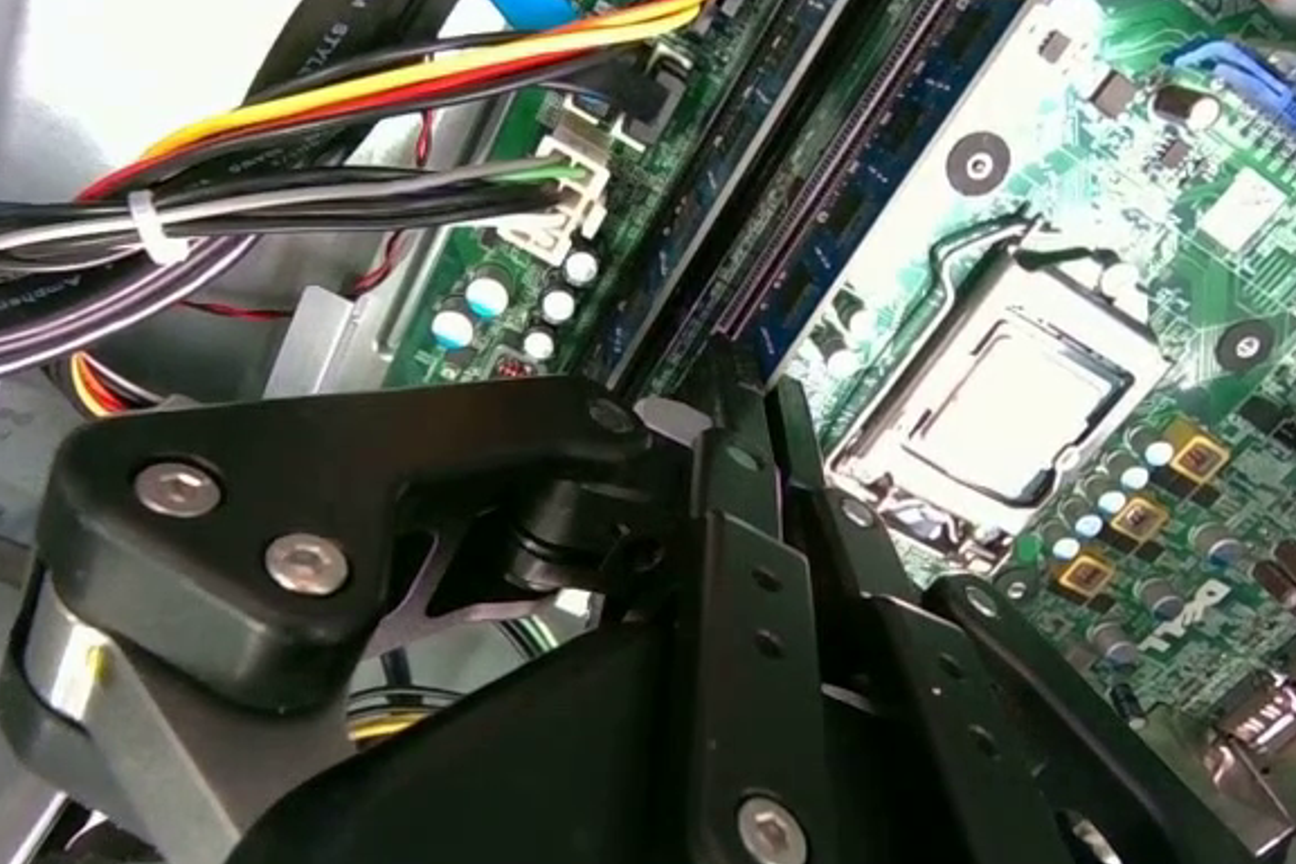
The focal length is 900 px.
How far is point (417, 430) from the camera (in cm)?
9.7
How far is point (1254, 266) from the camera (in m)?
0.18
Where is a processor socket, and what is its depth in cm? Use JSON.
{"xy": [1031, 370], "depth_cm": 18.3}
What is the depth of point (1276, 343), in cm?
18.8
